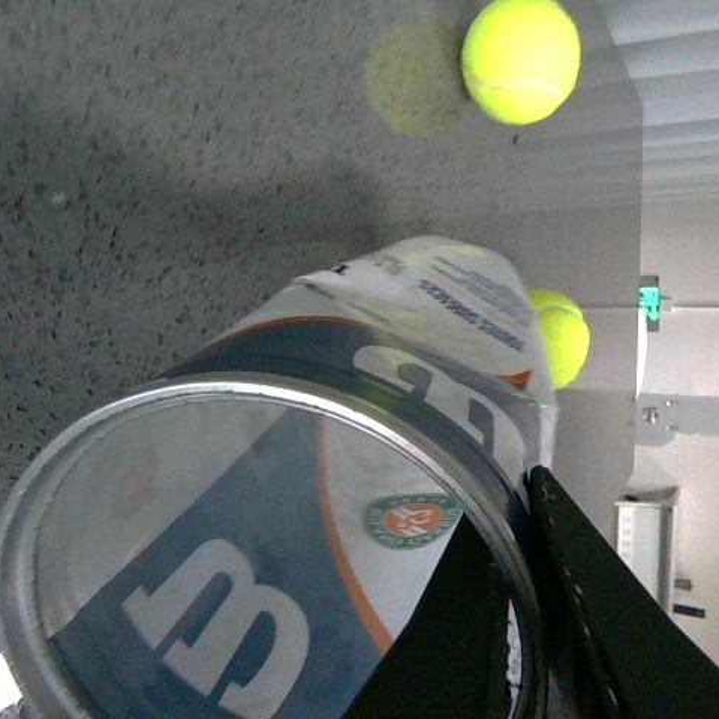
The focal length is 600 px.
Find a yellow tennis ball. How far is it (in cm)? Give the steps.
Position in the image: (522, 44)
Opposite edges: (462, 62), (580, 62)
Size in the image = 580 − 462 = 118 px
Real size ≈ 6.6 cm
Depth = focal length × real size ÷ size in the image = 600 × 6.6 ÷ 118 = 33.6 cm
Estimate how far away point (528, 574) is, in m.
0.08
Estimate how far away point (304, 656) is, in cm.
11.6
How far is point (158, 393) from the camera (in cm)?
7.3
